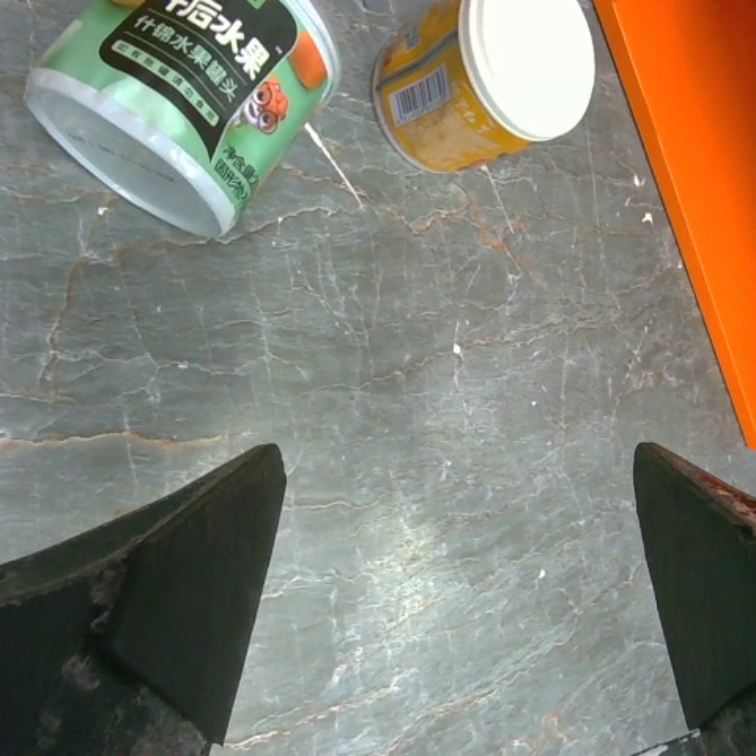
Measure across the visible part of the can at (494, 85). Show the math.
Real span ~ 9.4 cm
Edge pixels: (374, 85), (592, 85)
Apparent span = 592 - 374 = 218 px
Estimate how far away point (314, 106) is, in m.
0.202
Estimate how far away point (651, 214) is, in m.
0.400
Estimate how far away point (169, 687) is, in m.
0.092
